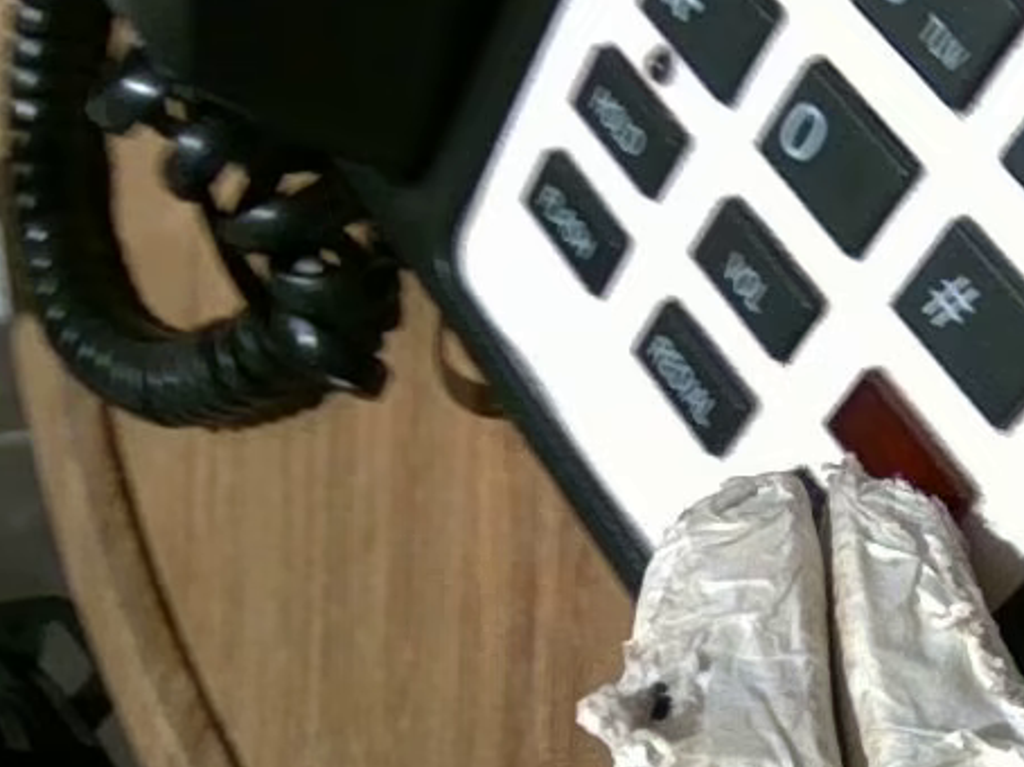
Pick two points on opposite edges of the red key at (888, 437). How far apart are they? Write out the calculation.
Real span ≈ 1.5 cm
Endpoints: (845, 394), (967, 516)
Span in pixels = √((967 − 845)² + (516 − 394)²) = 173 px
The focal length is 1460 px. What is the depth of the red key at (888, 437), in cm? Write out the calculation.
Distance from the camera = focal length × real span / span in pixels = 1460 × 1.5 / 173 = 12.7 cm
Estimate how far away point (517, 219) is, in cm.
15.4
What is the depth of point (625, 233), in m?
0.142
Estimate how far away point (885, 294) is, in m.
0.121
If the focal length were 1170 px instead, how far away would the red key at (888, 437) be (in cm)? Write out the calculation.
Distance from the camera = focal length × real span / span in pixels = 1170 × 1.5 / 173 = 10.1 cm
